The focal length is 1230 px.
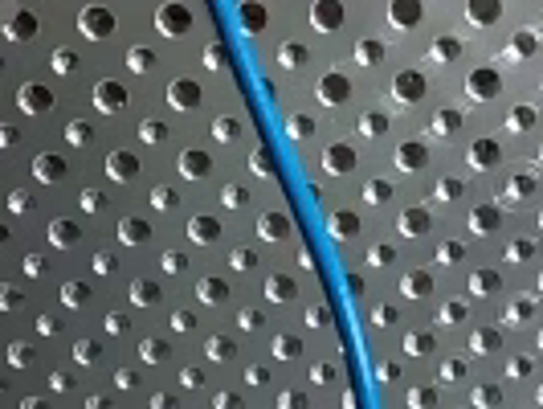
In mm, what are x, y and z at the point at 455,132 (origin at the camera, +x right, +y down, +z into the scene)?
(50, -20, 334)

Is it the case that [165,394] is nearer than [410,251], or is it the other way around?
[410,251]

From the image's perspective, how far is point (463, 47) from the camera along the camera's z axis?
32.4 centimetres

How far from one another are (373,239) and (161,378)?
0.266ft

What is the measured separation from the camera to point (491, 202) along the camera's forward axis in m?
0.342

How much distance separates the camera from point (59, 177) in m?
0.354

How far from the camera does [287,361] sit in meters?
0.371

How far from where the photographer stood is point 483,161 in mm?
339

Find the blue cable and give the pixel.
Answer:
(275, 149)

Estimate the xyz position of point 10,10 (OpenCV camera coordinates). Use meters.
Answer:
(-0.064, -0.047, 0.319)

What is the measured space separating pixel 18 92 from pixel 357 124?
91 mm

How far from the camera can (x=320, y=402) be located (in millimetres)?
376

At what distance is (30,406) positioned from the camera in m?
0.391

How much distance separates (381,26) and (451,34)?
1.8cm

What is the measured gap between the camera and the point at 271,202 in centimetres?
34.9

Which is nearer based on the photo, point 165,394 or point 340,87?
point 340,87

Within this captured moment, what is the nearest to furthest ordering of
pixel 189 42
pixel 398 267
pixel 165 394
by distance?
1. pixel 189 42
2. pixel 398 267
3. pixel 165 394

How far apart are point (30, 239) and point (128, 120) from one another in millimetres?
48
